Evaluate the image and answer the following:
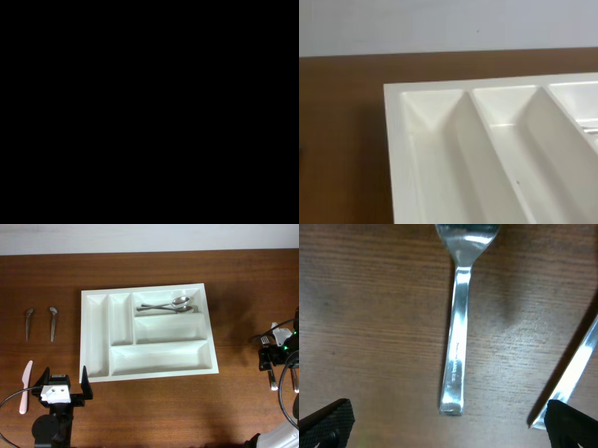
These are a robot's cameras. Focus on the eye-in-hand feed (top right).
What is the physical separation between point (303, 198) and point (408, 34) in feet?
1.15

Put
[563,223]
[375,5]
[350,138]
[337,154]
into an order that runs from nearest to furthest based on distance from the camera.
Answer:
[563,223] < [337,154] < [350,138] < [375,5]

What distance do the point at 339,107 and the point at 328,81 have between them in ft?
0.26

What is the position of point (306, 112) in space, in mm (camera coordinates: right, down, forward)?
(-180, 0, 452)

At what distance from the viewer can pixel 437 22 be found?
1.980 ft

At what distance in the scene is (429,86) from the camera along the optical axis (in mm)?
414

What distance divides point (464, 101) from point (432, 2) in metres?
0.24

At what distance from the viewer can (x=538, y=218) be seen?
33.6cm

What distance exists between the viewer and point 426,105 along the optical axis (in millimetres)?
413

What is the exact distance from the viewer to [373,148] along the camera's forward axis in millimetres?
397

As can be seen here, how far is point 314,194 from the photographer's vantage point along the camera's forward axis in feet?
1.09

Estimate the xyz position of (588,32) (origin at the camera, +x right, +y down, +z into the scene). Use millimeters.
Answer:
(222, -129, 652)

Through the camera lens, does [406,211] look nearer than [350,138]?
Yes

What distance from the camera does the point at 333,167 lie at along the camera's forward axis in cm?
36.8

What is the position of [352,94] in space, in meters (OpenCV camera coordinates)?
(-0.131, -0.023, 0.495)

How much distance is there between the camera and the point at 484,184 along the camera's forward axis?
0.35m

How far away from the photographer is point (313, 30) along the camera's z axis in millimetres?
576

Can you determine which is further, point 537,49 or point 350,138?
point 537,49

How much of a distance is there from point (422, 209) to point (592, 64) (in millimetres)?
388

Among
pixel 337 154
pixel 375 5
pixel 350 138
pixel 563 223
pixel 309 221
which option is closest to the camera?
pixel 309 221

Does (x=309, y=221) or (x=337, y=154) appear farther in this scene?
(x=337, y=154)

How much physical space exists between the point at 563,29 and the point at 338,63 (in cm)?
36.5

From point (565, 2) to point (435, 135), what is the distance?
13.30 inches
